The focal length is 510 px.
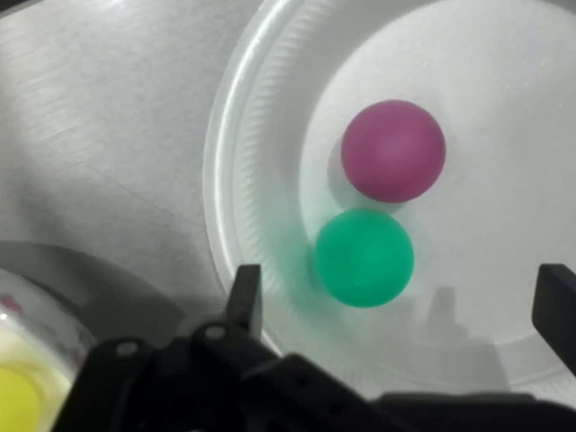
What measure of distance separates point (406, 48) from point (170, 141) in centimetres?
10.7

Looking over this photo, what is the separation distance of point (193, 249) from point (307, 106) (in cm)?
8.1

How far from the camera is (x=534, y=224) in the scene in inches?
8.94

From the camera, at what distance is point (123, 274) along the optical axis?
0.232 m

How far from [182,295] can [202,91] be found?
92 mm

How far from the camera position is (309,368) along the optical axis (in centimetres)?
9.6

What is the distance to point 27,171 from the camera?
0.723 ft

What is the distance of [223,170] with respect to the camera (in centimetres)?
20.2

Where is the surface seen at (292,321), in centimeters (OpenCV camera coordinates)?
(0.2, 4.4, 21.4)

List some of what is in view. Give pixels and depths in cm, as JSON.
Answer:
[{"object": "round white plate", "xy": [516, 124], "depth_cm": 21.8}, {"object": "green ball", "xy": [363, 257], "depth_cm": 19.9}]

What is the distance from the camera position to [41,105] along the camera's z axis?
0.704 ft

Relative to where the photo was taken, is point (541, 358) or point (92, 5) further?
point (541, 358)

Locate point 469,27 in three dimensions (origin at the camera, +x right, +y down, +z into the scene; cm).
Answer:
(7.5, -7.8, 20.8)

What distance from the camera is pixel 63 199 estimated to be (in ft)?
0.733

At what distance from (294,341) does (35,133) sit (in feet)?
0.461

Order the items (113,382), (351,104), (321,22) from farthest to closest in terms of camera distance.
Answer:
(351,104) → (321,22) → (113,382)

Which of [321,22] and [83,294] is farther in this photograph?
[83,294]

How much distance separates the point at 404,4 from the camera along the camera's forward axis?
202 millimetres
